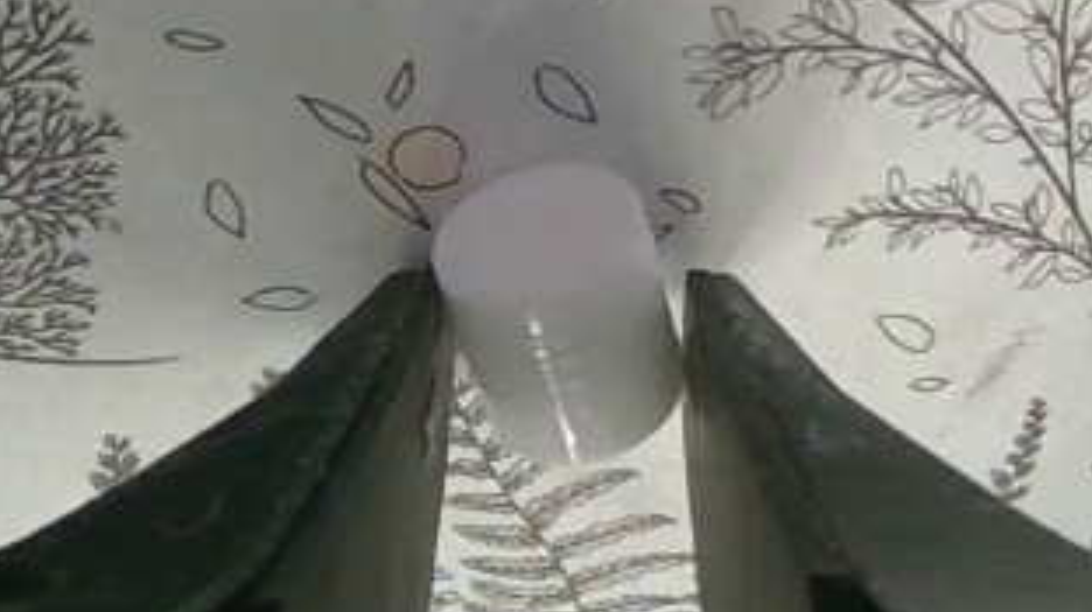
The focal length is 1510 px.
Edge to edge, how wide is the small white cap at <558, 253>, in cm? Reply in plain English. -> The width of the small white cap at <558, 253> is 2.0 cm.
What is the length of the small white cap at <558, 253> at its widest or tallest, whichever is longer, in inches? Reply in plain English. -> The overall length of the small white cap at <558, 253> works out to 1.1 in.
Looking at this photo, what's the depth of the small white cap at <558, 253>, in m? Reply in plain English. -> The small white cap at <558, 253> lies at roughly 0.138 m from the camera.
